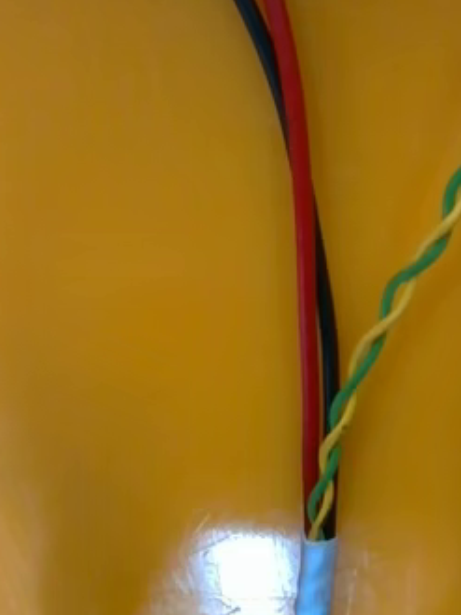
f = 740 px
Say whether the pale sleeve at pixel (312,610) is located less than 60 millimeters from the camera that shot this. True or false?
False.
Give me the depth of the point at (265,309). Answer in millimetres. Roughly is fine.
It's about 83 millimeters away.
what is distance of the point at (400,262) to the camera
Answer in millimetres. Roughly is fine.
Around 78 millimeters.
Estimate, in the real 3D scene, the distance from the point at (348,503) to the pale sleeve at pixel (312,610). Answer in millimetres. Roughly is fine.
14 millimeters
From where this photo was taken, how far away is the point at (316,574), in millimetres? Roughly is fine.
Close to 89 millimeters.
